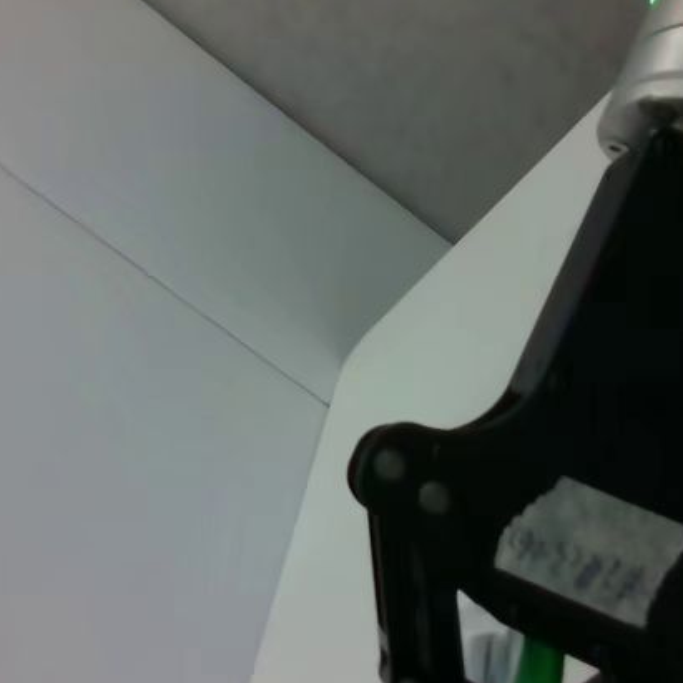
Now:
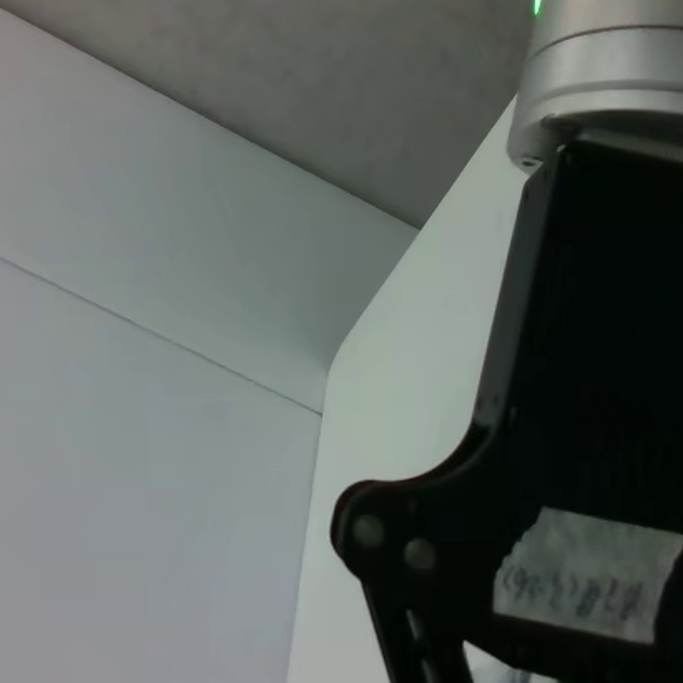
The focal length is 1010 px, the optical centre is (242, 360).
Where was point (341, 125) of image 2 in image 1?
[393, 125]
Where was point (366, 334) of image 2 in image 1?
[385, 335]
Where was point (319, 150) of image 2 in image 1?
[367, 147]
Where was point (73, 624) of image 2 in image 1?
[55, 566]
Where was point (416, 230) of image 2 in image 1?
[450, 244]
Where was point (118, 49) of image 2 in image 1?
[186, 11]
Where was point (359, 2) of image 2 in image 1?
[434, 5]
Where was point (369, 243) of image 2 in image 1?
[401, 247]
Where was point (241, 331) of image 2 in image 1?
[262, 311]
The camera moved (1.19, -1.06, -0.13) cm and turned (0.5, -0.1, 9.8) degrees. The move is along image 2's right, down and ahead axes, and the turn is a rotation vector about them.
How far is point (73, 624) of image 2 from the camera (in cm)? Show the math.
Same point in image 1: (55, 566)
Lens distortion: small
Corrected for the turn = (55, 566) rotated by (-0.5, 0.1, -9.8) degrees = (95, 604)
Parallax in x = 95 - 73 = 22 px
Pixels from centre = 95 - 242 = -147 px
Depth = (focal length × move right - pixels from centre × move ahead) / parallax = (1010 × 1.19 - (-147) × (-0.13)) / 22 = (1201.9 - 19.11) / 22 = 1182.79 / 22 = 53.8 cm
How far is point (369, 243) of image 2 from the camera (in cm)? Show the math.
Same point in image 1: (401, 247)
Lens distortion: small
Corrected for the turn = (401, 247) rotated by (-0.5, 0.1, -9.8) degrees = (382, 230)
Parallax in x = 382 - 369 = 13 px
Pixels from centre = 382 - 242 = 140 px
Depth = (focal length × move right - pixels from centre × move ahead) / parallax = (1010 × 1.19 - 140 × (-0.13)) / 13 = (1201.9 - (-18.2)) / 13 = 1220.1 / 13 = 93.9 cm
